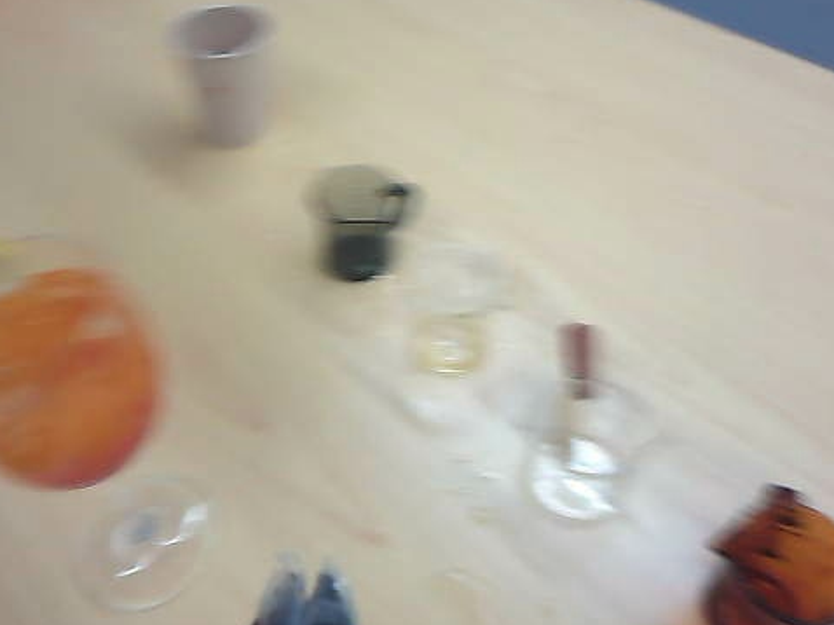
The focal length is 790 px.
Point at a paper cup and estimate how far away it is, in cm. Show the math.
Pixel: (222, 39)
Edges: (222, 6), (222, 144)
Apparent size = 144 − 6 = 138 px
True size ≈ 10.8 cm
Distance from the camera = focal length × true size ÷ apparent size = 790 × 10.8 ÷ 138 = 61.8 cm
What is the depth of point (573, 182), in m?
0.617
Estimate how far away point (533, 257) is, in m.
0.565
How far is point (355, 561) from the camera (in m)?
0.422
